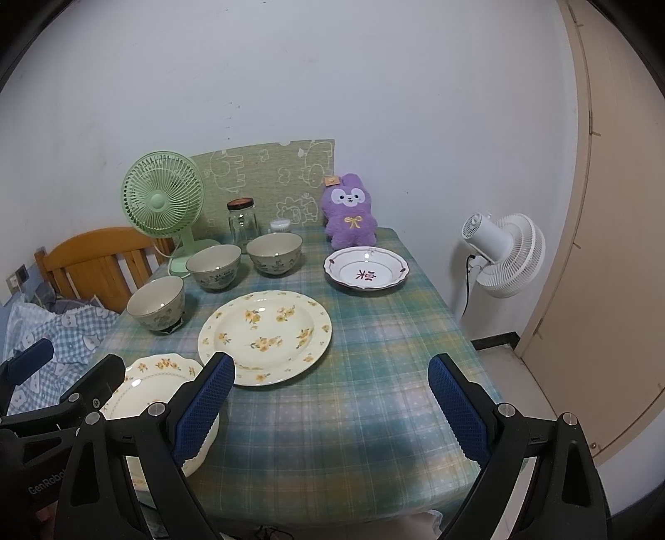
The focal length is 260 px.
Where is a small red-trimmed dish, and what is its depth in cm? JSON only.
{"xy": [367, 272], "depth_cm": 55.2}
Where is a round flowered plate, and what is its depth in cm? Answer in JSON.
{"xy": [266, 332], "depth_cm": 40.3}
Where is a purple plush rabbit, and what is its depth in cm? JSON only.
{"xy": [351, 216], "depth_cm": 63.6}
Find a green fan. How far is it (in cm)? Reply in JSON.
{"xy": [164, 204], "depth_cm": 45.8}
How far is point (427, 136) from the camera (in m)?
0.642
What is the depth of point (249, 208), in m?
0.612
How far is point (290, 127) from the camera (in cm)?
61.0
